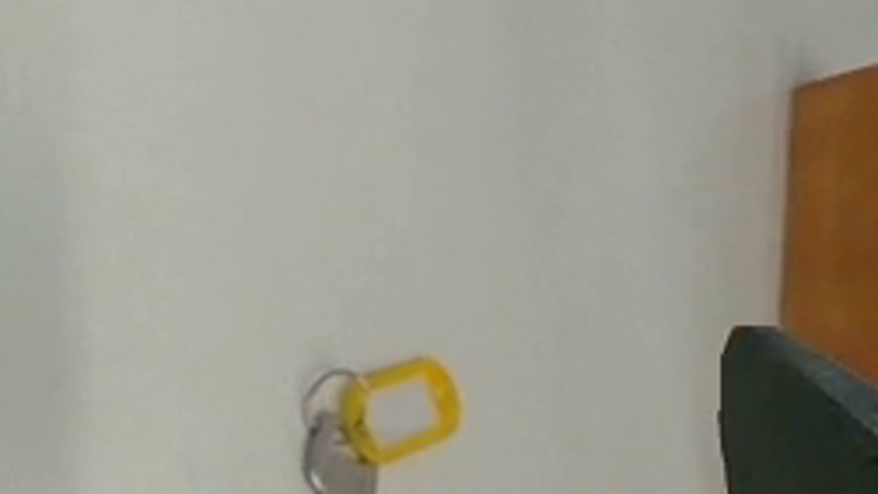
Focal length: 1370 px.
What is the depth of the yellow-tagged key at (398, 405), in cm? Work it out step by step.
Physical size ≈ 2.3 cm
Edge pixels: (384, 368), (416, 450)
Size in the image = √((416 - 384)² + (450 - 368)²) = 88 px
Distance = focal length × physical size / size in the image = 1370 × 2.3 / 88 = 35.8 cm
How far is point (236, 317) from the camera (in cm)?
32.0
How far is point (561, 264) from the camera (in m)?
0.435
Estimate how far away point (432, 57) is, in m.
0.405
